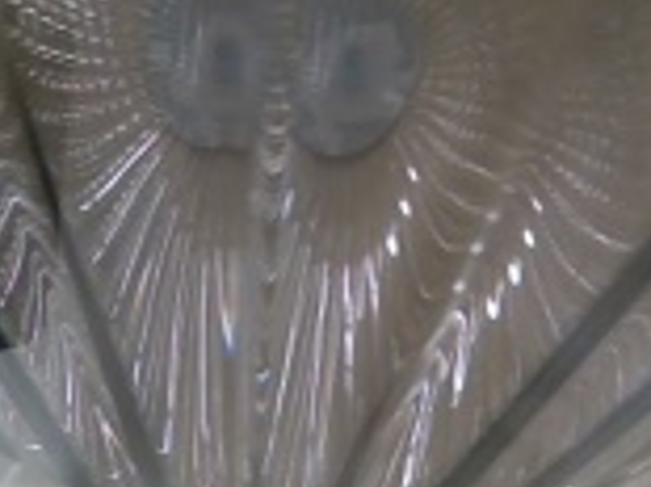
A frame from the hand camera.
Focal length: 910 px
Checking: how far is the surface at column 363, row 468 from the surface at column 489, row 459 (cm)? The vector from the surface at column 363, row 468 to the surface at column 489, row 459 has a length of 1.5 centimeters.
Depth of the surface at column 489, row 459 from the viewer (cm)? From the lens, the surface at column 489, row 459 is about 10.9 centimeters away.
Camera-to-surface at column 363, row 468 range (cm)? The camera is separated from the surface at column 363, row 468 by 10.6 centimeters.
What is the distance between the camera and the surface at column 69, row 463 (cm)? The estimated depth of the surface at column 69, row 463 from the camera is 10.6 centimeters.
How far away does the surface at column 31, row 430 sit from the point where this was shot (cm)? The surface at column 31, row 430 has a depth from the camera of 10.5 centimeters.
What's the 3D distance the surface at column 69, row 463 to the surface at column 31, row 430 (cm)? The Euclidean distance from the surface at column 69, row 463 to the surface at column 31, row 430 measures 0.6 centimeters.
